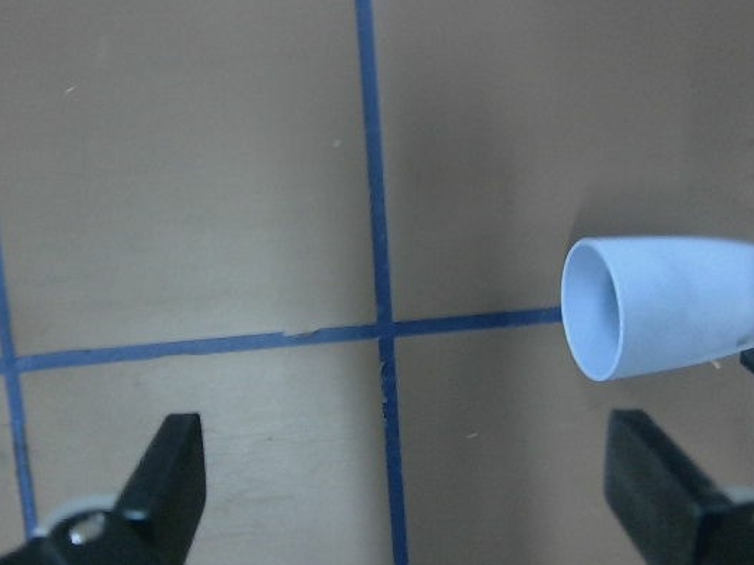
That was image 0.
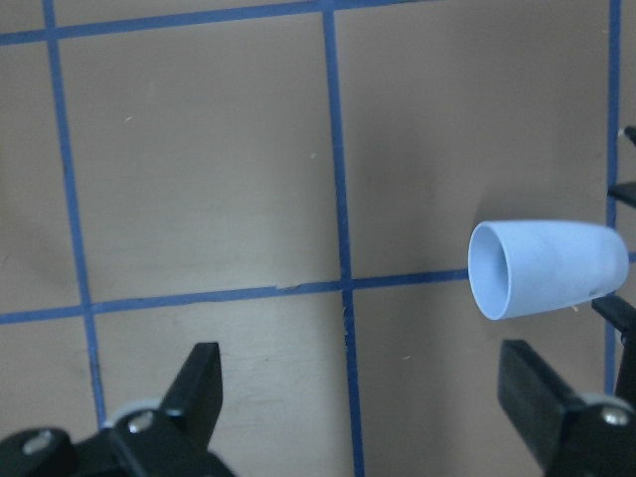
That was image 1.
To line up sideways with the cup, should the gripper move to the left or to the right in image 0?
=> right
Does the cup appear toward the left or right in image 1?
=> right
